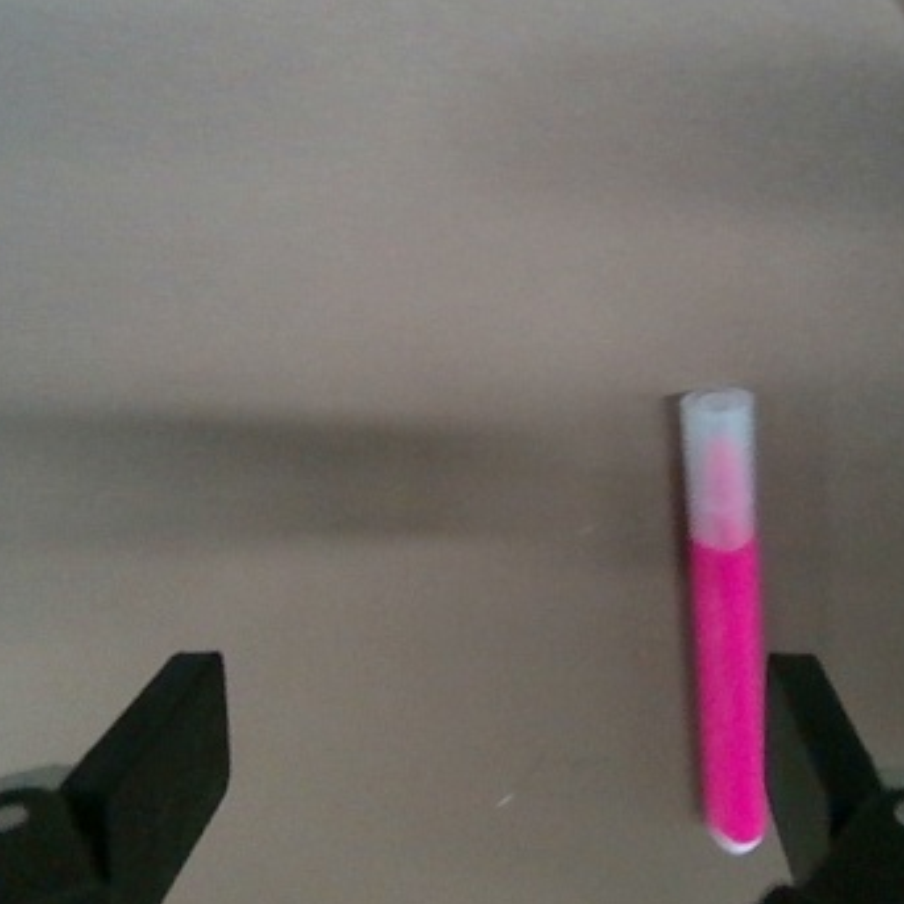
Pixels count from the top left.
For the pink marker at [715, 415], what's the left/right correction for the gripper? Right by 4.5 cm.
How far forward until the jaws are level with the pink marker at [715, 415]? 7.0 cm.
How much should the hand move up or down, in its own frame, to line up with the pink marker at [715, 415]? Up by 3.9 cm.
